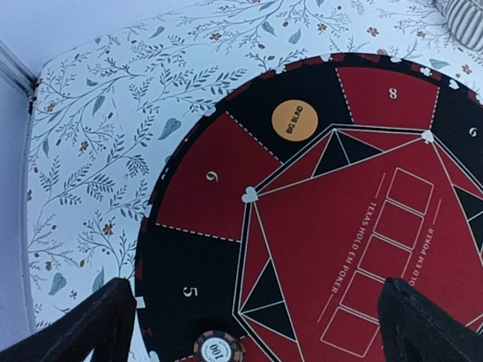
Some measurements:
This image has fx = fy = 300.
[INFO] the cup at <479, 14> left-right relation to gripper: right
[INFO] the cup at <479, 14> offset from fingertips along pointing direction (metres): 0.266
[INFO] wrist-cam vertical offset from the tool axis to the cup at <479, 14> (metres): 0.117 up
